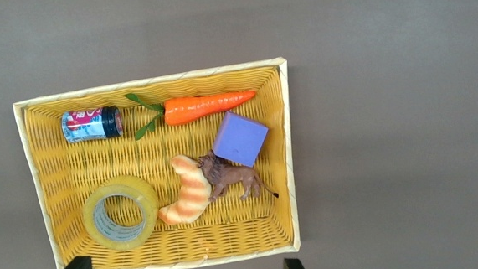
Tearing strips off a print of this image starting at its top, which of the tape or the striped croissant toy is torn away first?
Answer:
the striped croissant toy
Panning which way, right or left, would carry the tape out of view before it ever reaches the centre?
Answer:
right
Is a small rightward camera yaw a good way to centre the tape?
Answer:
no
